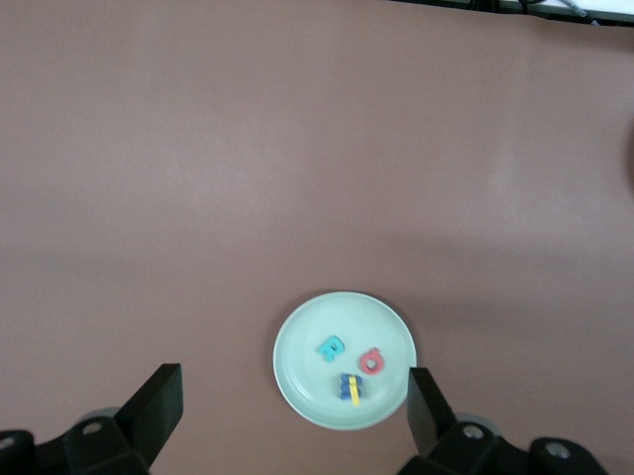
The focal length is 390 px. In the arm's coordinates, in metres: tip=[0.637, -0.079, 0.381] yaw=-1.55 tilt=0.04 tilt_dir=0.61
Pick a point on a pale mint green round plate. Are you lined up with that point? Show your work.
Pale mint green round plate: at (364, 324)
Going straight down, the gripper lands at: (320, 271)
Gap right in the image ≈ 0.061 m
Gap up in the image ≈ -0.077 m
Image right, in the arm's axes = (cos(yaw), sin(yaw)) = (cos(-1.55), sin(-1.55)) = (0.021, -1.000)
Image up, in the arm's axes = (-sin(yaw), cos(yaw)) = (1.000, 0.021)
Move = gap right · image right + gap up · image up = 0.061 · (0.021, -1.000) + (-0.077) · (1.000, 0.021) = (-0.076, -0.063) m
Goal = tip + move = (0.637, -0.079) + (-0.076, -0.063) = (0.561, -0.142) m
Distance to move = √((-0.076)² + (-0.063)²) = 0.099 m
Lined up (within 0.02 m)? 0.099 ≥ 0.02, so no
